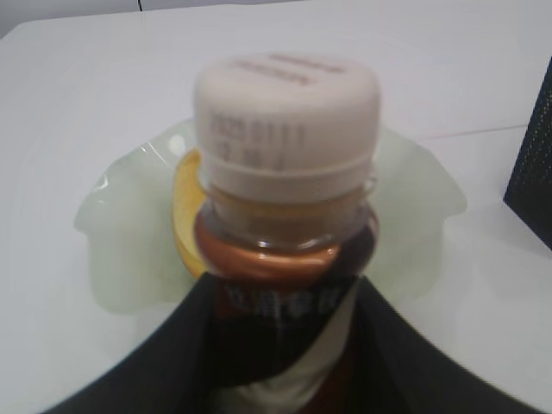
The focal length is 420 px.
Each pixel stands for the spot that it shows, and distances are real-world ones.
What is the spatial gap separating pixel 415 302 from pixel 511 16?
64.8 cm

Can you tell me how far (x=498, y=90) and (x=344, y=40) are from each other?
0.251m

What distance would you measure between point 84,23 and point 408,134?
675 mm

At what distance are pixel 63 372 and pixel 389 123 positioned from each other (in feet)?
1.120

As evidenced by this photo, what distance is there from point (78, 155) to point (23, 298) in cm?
17.6

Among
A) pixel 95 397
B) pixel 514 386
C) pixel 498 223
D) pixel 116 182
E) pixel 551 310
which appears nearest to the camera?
pixel 95 397

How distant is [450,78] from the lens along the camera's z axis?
50.7 cm

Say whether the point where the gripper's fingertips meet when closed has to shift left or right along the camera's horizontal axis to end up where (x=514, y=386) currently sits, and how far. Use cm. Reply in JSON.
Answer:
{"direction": "right", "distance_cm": 11.0}

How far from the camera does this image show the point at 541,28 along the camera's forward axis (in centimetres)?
64.3

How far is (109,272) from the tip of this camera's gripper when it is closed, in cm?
12.9

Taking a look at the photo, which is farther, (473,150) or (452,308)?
(473,150)

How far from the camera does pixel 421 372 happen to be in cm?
7.2

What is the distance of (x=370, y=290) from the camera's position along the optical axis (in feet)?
0.344

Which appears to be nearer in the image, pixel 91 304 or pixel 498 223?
pixel 91 304

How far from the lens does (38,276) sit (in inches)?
10.96

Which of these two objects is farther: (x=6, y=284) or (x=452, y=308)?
(x=6, y=284)

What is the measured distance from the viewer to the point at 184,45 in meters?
0.660

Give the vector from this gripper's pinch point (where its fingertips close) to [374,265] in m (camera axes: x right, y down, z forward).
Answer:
(0.058, 0.013, 0.141)

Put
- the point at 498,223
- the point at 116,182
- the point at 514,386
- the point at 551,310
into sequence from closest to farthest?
the point at 514,386
the point at 551,310
the point at 116,182
the point at 498,223

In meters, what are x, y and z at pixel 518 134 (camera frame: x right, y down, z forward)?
(0.222, -0.053, 0.394)

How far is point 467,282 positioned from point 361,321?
18.9 centimetres

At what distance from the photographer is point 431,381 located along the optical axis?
69mm

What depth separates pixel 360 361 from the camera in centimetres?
9.6

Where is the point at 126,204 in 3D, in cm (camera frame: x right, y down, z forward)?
(-9.3, 0.8, 26.4)

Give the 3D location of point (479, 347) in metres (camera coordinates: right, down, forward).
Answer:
(0.104, 0.080, 0.220)

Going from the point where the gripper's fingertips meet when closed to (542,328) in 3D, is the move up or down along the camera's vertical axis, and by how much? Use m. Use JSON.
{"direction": "down", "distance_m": 0.040}

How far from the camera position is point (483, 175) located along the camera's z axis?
0.345 metres
